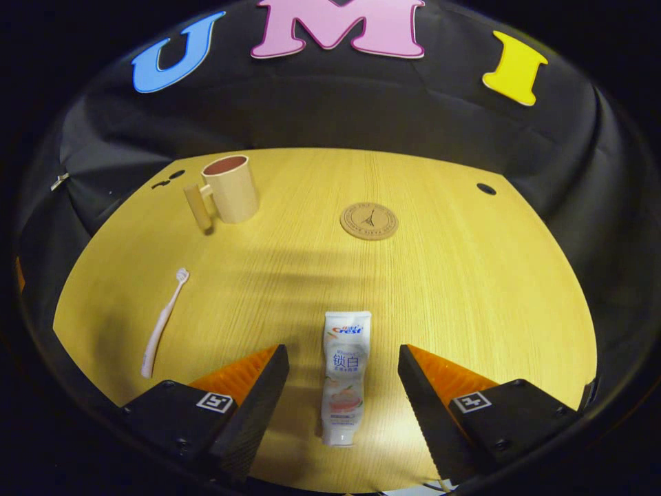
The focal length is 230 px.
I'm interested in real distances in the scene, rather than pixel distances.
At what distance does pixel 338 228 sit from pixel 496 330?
289 millimetres

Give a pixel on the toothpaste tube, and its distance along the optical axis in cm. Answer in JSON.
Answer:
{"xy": [343, 375], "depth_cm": 17.2}

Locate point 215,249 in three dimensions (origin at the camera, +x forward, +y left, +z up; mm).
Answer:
(315, 182, -1)

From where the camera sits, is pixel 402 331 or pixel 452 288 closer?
pixel 402 331

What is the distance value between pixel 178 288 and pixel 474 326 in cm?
39.5

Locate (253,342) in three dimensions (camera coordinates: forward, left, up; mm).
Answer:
(212, 86, -116)

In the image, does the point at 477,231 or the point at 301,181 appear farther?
the point at 301,181

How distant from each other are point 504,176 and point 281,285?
74.5cm

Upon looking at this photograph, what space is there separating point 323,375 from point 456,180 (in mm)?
562

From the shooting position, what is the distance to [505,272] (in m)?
0.27

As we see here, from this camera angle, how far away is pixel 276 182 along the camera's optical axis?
1.525 ft

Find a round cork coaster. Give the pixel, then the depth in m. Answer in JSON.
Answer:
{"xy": [369, 221], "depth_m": 0.359}

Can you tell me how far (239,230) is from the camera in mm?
347

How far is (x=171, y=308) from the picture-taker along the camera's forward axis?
0.755 ft

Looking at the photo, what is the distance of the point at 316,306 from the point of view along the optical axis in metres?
0.25

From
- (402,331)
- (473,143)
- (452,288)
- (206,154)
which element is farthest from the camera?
(206,154)

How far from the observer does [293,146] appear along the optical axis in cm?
56.9

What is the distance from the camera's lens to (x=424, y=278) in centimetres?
27.3

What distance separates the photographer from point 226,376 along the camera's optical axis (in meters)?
0.09

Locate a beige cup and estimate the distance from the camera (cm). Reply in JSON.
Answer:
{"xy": [231, 187], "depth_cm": 31.4}

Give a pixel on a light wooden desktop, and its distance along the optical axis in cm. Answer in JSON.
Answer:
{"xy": [452, 289], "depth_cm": 25.7}
